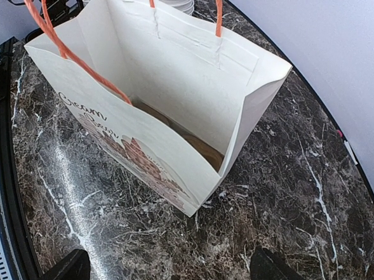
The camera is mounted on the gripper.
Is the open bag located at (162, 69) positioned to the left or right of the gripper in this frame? left
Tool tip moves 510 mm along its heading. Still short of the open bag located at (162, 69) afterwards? no
